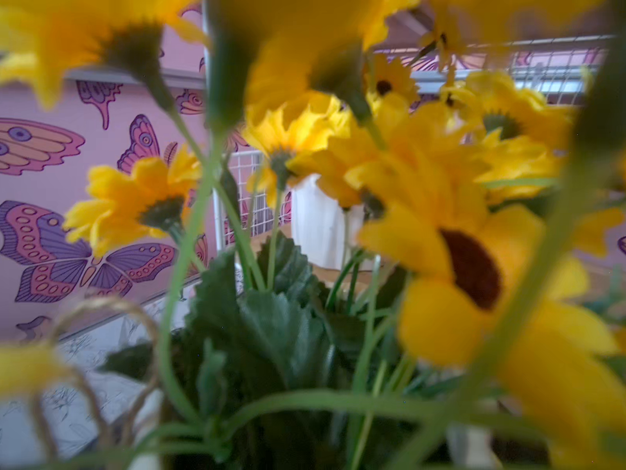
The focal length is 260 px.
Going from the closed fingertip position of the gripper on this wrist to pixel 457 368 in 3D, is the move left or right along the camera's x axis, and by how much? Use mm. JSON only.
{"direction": "right", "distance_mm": 22}

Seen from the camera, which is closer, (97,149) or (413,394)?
(413,394)

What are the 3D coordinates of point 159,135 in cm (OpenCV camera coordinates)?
(-31.1, -18.8, 53.5)

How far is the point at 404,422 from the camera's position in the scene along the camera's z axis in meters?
0.07

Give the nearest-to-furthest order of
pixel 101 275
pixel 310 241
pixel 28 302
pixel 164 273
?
pixel 310 241, pixel 28 302, pixel 101 275, pixel 164 273

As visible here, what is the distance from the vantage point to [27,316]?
463 mm

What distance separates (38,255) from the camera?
44.8 centimetres

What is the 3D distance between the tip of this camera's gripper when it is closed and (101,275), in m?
0.61

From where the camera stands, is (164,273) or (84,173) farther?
(164,273)

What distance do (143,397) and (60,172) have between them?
54.6cm

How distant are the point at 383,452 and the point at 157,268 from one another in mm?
668

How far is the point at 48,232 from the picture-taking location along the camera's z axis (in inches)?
17.68

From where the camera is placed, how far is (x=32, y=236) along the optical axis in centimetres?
43.5

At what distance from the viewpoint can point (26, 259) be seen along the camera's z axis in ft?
1.44

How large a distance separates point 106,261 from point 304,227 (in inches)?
20.85

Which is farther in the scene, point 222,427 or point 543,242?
point 222,427

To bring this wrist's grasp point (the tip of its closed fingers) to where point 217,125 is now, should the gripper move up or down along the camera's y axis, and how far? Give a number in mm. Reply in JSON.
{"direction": "up", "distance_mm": 72}

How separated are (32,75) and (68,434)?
1.408 feet

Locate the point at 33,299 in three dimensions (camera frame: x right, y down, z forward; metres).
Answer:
(-0.485, 0.104, 0.462)

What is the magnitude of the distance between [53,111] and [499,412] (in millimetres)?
608

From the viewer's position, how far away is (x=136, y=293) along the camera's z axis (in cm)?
59.3

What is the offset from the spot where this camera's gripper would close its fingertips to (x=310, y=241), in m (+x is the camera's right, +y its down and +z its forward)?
(-0.003, -0.045, 0.095)

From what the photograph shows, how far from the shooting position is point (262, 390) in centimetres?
6.5

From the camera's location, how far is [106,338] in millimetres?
447

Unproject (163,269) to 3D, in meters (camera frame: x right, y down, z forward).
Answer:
(-0.352, 0.075, 0.625)

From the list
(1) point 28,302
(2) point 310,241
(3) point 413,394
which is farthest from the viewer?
(1) point 28,302

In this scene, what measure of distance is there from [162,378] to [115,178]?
58 millimetres
